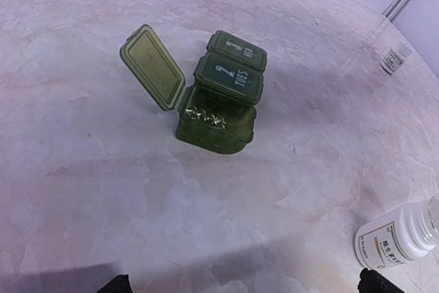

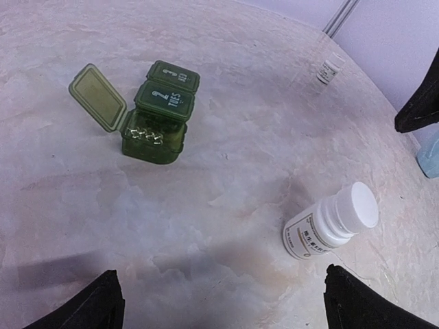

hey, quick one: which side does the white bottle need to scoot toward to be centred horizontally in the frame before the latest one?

Left

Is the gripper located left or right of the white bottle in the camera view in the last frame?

Left

